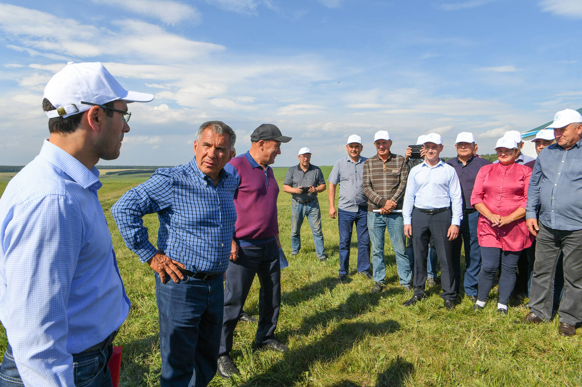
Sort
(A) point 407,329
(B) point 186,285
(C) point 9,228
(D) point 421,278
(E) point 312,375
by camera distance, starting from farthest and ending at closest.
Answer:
(D) point 421,278 → (A) point 407,329 → (E) point 312,375 → (B) point 186,285 → (C) point 9,228

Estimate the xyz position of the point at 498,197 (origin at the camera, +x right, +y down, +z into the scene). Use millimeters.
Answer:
(2971, 60, 4926)

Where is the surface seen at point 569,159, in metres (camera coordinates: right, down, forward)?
(3.39, -0.41, 4.18)

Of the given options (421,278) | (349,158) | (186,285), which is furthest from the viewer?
(349,158)

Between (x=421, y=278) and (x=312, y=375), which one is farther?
(x=421, y=278)

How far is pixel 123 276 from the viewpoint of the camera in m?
6.20

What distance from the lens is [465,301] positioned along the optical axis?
509 cm

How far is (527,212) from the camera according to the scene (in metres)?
4.61

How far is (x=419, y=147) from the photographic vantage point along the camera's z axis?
665 centimetres

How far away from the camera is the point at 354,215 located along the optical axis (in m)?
6.72

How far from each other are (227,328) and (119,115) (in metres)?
2.55

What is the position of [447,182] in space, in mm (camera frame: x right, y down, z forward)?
(2341, -165, 5133)

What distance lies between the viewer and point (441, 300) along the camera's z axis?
5.17 metres

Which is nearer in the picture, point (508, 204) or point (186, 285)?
point (186, 285)

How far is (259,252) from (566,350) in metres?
3.42

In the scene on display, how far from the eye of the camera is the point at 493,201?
4969mm

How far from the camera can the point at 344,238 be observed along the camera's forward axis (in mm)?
6672

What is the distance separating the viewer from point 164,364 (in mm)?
2512

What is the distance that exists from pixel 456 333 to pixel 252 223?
2835 millimetres

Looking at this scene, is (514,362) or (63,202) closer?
(63,202)

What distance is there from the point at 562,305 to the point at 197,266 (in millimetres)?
4487

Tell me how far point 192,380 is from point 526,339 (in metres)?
3.68

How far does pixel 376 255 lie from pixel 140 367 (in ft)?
13.0
